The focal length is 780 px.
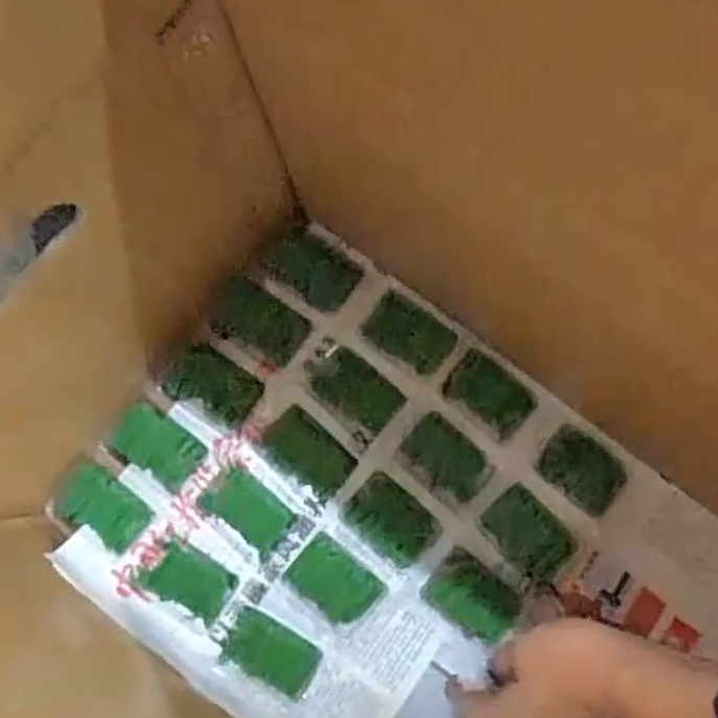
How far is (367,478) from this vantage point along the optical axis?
568mm

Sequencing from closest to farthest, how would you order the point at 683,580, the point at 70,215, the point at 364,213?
the point at 70,215, the point at 683,580, the point at 364,213

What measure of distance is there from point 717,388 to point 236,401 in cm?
39.6

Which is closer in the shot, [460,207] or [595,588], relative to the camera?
[595,588]

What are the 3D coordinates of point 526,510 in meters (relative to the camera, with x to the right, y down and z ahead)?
(0.122, 0.110, 0.566)

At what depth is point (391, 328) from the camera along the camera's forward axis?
22.97 inches

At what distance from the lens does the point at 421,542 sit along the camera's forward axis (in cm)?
56.5

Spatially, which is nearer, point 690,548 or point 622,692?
point 622,692

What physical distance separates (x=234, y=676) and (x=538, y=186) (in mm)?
423

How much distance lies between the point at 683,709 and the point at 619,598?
7.33 inches

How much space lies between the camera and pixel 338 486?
569 millimetres

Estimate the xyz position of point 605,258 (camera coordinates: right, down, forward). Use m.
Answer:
(0.203, -0.083, 0.629)

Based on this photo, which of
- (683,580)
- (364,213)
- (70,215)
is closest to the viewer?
(70,215)

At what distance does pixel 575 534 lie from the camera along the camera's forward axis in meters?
0.562

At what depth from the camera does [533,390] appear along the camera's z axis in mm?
573

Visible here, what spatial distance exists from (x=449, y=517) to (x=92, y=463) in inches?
10.27

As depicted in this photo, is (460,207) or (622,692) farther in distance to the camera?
(460,207)

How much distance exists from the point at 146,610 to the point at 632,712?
1.086 feet

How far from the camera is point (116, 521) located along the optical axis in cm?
57.5

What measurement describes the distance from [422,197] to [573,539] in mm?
283

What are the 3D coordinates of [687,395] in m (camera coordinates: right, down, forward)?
(0.280, 0.031, 0.652)

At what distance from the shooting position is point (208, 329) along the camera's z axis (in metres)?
0.590

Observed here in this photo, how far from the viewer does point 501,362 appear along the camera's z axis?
577 mm
